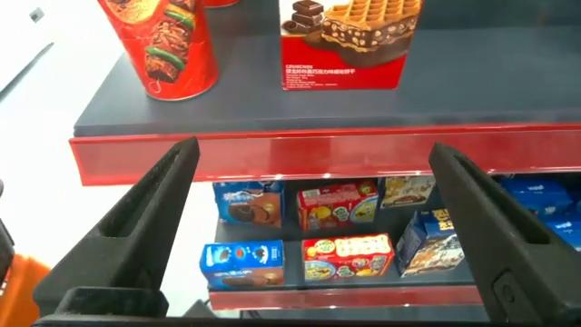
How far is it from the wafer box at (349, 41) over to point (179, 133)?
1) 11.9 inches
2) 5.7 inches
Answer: 2)
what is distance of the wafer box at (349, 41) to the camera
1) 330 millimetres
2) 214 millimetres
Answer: 2)
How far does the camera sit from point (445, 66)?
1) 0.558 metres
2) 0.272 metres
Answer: 2)
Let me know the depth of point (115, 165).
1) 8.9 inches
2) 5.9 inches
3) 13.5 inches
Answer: 1)
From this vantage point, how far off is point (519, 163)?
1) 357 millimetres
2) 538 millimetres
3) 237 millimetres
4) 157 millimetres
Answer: 3)
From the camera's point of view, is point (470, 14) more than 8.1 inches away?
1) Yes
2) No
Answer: 1)
